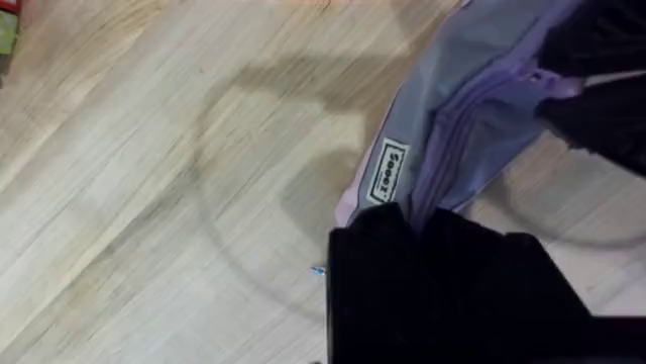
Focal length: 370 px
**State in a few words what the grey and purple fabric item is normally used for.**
Holding small items, such as pens

**Please tell me the depth of the spot near (151, 182) as seen from the camera. Give it in cm.**
29.3 centimetres

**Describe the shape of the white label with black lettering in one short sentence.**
The label is rectangular.

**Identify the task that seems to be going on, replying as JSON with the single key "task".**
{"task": "opening or closing a zippered pouch"}

**Estimate the camera's range to point (68, 289). Give it in cm.**
31.6 centimetres

